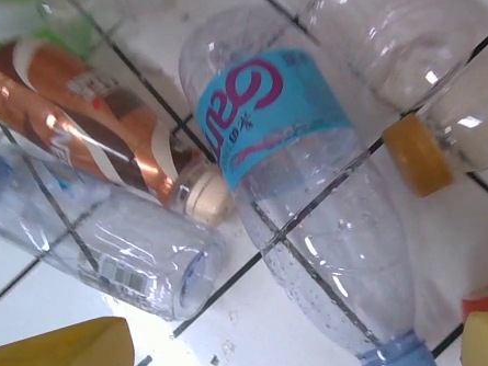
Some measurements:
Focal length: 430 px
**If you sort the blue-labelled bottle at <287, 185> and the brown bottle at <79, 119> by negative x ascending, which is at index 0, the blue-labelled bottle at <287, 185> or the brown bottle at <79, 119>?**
the blue-labelled bottle

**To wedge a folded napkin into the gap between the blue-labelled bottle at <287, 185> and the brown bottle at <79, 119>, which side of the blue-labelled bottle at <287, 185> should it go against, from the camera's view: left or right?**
left

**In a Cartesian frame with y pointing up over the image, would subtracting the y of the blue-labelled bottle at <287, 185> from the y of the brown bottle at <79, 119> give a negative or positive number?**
positive

